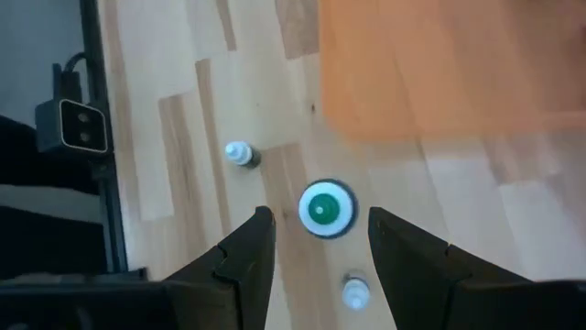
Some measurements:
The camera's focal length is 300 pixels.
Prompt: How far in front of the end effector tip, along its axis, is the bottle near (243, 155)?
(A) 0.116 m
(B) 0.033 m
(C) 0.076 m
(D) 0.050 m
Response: A

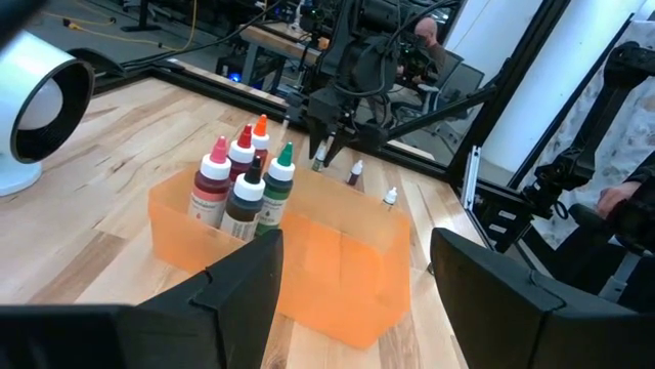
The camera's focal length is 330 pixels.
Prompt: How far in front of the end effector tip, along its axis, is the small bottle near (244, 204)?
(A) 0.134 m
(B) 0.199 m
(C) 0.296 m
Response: B

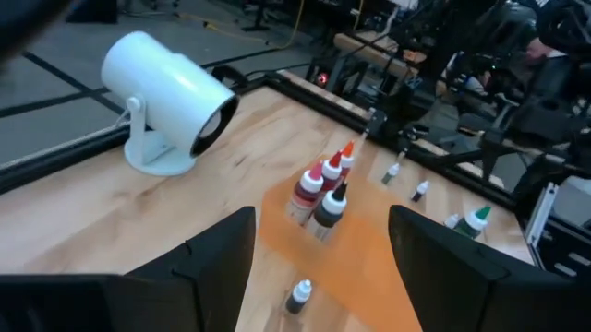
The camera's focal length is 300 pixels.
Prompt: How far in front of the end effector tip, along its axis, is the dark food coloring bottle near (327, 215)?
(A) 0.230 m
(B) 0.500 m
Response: A

